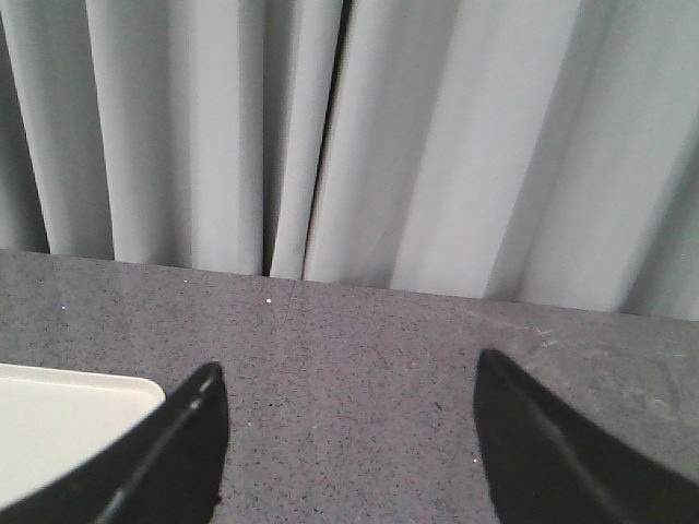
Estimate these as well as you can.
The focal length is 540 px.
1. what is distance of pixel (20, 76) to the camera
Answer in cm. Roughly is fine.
Estimated at 58 cm.
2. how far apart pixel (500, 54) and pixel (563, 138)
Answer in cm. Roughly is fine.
Around 12 cm.
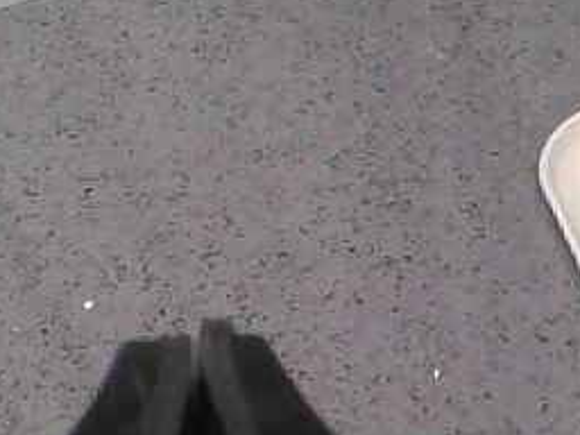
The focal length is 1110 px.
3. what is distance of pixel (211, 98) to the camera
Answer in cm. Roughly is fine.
Estimated at 56 cm.
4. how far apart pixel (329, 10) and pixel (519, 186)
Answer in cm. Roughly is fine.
Around 15 cm.
